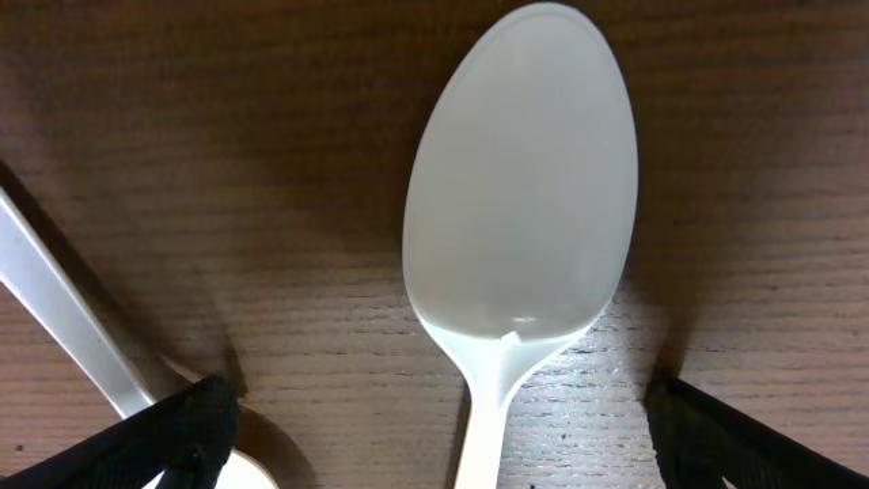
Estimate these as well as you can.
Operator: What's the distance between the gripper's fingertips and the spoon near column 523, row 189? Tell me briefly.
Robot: The separation between the fingertips and the spoon near column 523, row 189 measures 52 mm.
